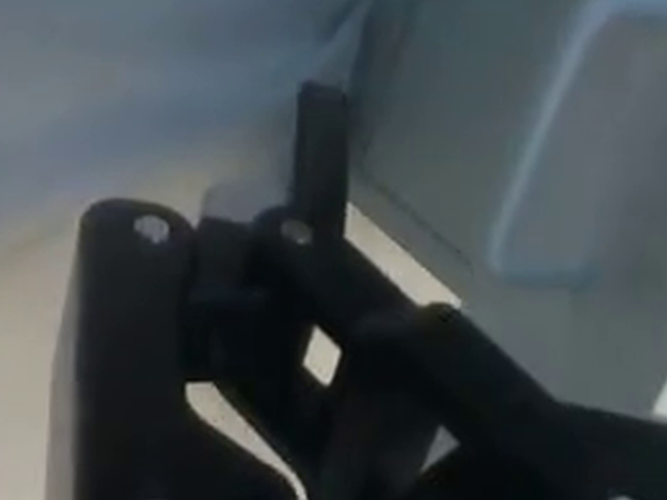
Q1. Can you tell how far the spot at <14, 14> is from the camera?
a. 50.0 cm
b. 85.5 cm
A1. a

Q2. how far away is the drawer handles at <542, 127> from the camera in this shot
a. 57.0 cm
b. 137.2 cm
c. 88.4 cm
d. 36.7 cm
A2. a

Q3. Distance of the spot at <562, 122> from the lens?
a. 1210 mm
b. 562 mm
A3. b

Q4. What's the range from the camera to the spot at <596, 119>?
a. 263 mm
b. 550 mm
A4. b

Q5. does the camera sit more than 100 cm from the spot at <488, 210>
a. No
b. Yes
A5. a

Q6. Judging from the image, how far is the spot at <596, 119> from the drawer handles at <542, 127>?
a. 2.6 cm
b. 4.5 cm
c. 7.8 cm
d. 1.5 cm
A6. a

